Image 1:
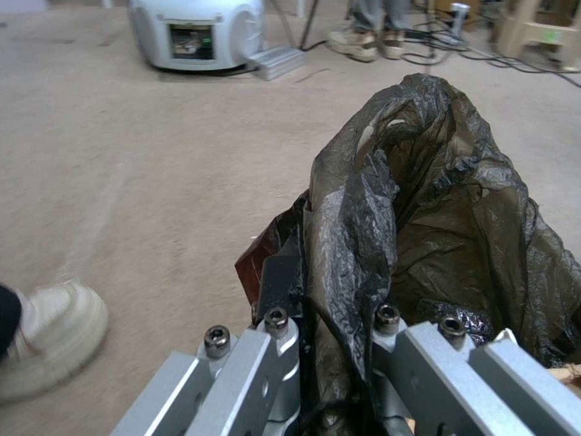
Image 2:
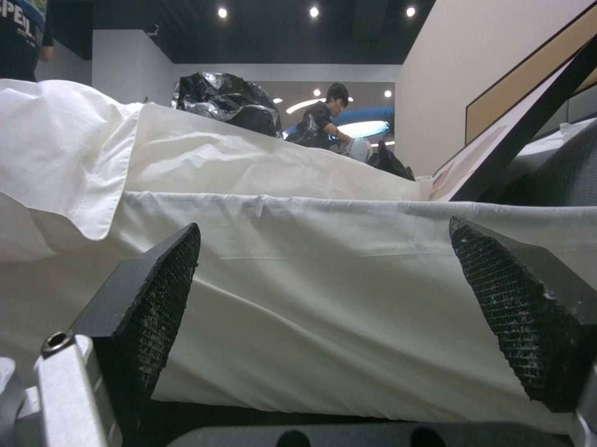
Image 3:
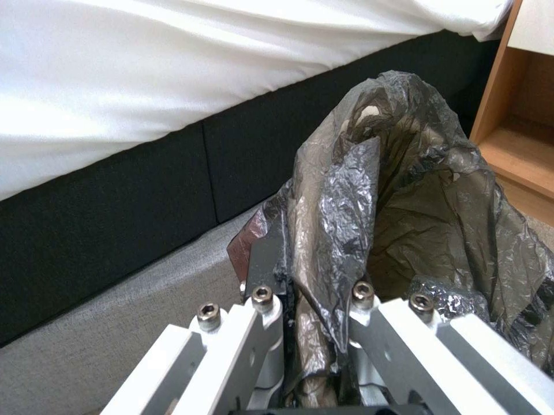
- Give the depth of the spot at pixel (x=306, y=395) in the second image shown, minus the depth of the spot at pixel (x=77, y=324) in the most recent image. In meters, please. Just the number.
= -0.07
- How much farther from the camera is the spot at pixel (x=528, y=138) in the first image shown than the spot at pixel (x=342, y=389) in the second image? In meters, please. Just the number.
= 0.75
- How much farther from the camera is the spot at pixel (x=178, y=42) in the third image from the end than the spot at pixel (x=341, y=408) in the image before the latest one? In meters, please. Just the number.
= 0.68
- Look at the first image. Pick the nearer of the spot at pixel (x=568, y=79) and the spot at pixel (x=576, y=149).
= spot at pixel (x=576, y=149)
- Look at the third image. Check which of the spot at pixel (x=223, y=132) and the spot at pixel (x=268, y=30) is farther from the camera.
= spot at pixel (x=223, y=132)
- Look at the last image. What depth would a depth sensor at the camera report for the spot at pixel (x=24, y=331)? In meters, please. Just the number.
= 0.37
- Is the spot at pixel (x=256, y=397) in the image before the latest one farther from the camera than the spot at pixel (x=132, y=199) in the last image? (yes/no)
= No.
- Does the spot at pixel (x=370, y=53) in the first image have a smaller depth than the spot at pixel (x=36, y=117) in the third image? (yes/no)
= No.
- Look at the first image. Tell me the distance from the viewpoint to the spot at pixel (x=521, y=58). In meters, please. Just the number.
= 1.61
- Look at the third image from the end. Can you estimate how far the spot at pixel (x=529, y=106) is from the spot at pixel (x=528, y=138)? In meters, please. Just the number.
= 0.24
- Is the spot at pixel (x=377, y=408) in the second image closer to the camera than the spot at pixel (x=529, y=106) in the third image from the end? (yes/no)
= Yes.
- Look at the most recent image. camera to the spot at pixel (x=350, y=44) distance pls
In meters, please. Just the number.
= 0.43
